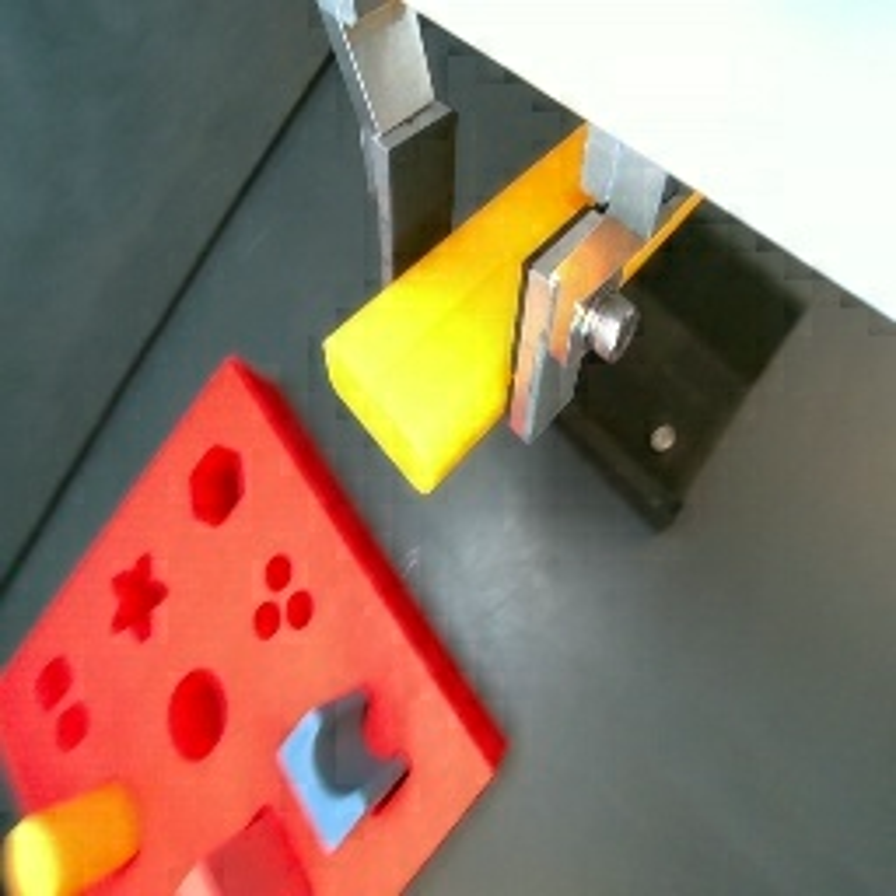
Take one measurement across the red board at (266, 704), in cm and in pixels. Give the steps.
True span ≈ 24.5 cm
Endpoints: (86, 562), (440, 841)
Apparent span = √((440 − 86)² + (841 − 562)²) = 451 px
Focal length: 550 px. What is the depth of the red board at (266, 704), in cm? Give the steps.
Distance from the camera = focal length × true span / apparent span = 550 × 24.5 / 451 = 29.9 cm
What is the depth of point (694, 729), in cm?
27.9
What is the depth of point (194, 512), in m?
0.32
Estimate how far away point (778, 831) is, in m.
0.26
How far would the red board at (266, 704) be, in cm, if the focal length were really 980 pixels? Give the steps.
Distance from the camera = focal length × true span / apparent span = 980 × 24.5 / 451 = 53.2 cm
